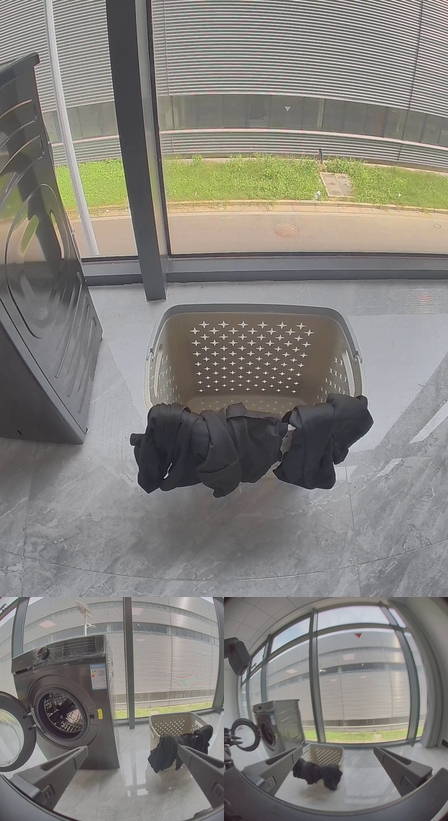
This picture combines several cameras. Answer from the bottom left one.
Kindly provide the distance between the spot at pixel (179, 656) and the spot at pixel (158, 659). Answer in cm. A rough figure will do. about 30 cm
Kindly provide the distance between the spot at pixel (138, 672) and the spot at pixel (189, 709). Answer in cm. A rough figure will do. about 97 cm
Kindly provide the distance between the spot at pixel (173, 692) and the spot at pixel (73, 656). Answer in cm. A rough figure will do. about 119 cm
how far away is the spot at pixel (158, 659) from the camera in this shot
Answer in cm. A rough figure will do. about 92 cm
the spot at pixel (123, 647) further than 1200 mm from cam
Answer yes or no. no
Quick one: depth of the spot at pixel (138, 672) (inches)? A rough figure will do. about 40 in
